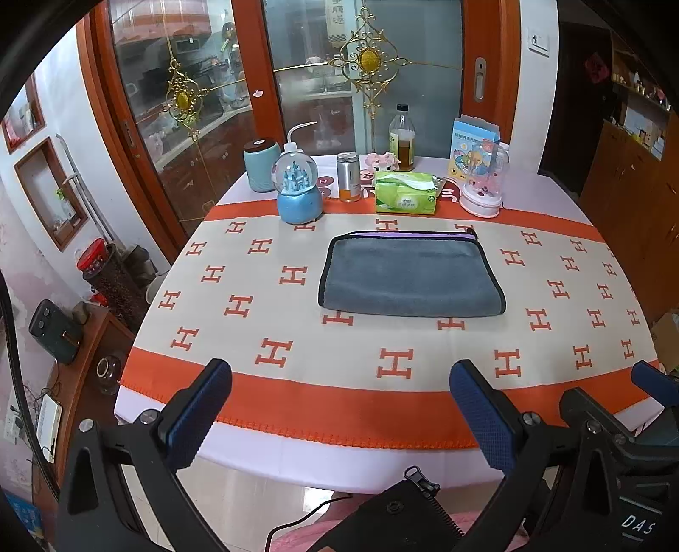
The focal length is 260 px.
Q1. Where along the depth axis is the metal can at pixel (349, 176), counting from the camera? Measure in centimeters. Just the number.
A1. 55.3

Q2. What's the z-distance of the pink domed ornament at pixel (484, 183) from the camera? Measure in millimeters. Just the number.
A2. 489

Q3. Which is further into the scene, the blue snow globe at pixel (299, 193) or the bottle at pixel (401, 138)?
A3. bottle

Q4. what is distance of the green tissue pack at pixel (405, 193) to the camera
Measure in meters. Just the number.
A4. 0.513

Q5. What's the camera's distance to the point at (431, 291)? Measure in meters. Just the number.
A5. 0.397

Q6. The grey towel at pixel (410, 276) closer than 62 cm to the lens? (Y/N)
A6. Y

